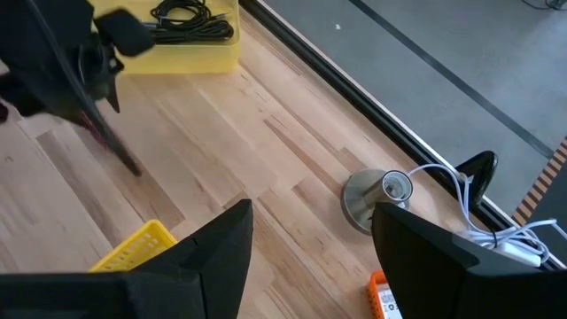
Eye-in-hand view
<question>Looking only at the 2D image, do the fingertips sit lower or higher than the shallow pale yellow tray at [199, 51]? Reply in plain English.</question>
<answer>In the 2D image, the fingertips appear lower than the shallow pale yellow tray at [199, 51].</answer>
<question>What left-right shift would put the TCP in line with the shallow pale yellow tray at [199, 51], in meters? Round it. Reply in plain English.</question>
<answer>To be in line with the shallow pale yellow tray at [199, 51], the fingertips should slide 0.15 meters left.</answer>
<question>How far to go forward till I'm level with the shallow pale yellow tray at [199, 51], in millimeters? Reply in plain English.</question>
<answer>Projected onto the approach axis, the distance from the fingertips to the shallow pale yellow tray at [199, 51] comes to 393 millimeters.</answer>
